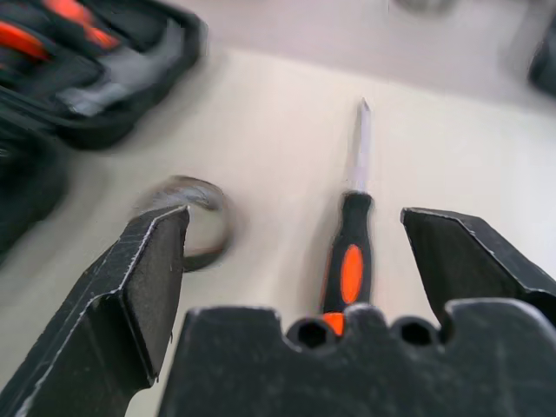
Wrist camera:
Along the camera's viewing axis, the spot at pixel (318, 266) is 19.1 centimetres out.
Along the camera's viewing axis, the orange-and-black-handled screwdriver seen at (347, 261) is 17.1 centimetres out.
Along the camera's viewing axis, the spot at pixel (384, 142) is 25.3 centimetres out.
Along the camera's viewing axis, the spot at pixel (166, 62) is 23.9 centimetres out.
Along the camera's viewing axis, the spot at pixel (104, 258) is 6.8 centimetres out.
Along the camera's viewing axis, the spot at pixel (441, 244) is 8.4 centimetres out.
